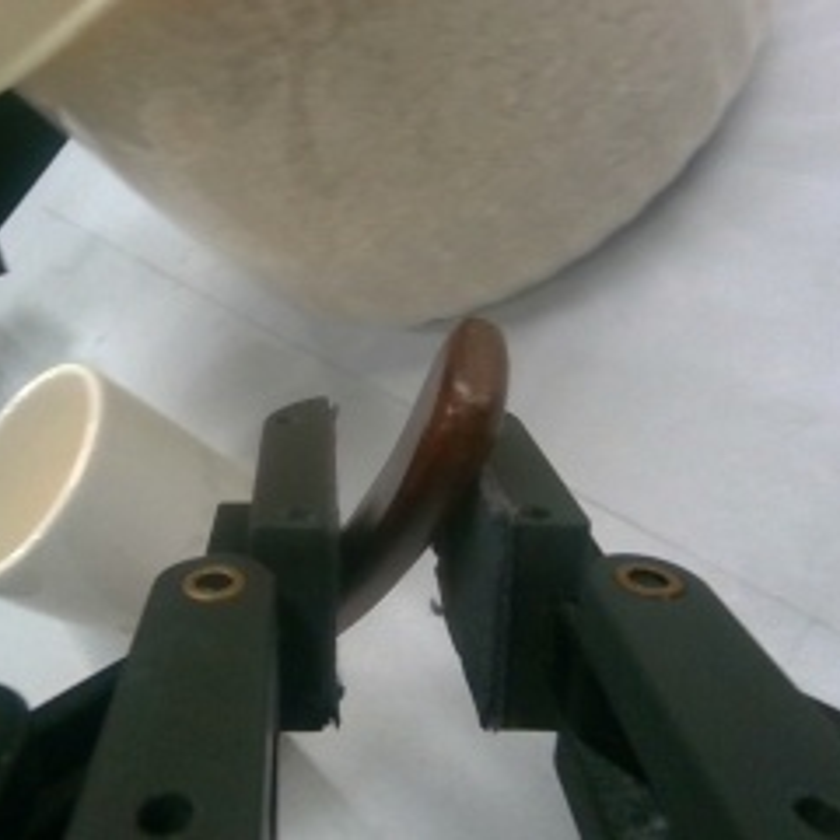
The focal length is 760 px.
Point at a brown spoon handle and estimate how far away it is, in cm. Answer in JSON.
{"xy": [428, 474], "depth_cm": 8.6}
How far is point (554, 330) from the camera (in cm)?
19.8
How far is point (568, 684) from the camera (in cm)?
7.6
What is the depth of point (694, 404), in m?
0.17
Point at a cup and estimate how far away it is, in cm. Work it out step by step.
Position in the image: (89, 491)
Opposite edges: (22, 605), (149, 412)
Apparent size = √((149 − 22)² + (605 − 412)²) = 231 px
Actual size ≈ 5.7 cm
Depth = focal length × actual size ÷ apparent size = 760 × 5.7 ÷ 231 = 18.8 cm
